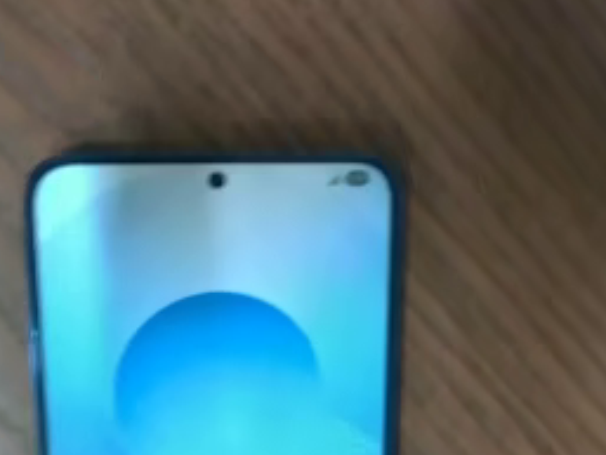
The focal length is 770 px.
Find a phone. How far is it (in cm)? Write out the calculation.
Location: (215, 279)
Edges: (41, 447), (394, 447)
Apparent span = 394 - 41 = 353 px
True span: about 7.6 cm
Distance from the camera = focal length * true span / apparent span = 770 * 7.6 / 353 = 16.6 cm
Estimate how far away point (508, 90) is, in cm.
16.6
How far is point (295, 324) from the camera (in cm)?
16.0
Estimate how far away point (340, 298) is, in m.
0.161
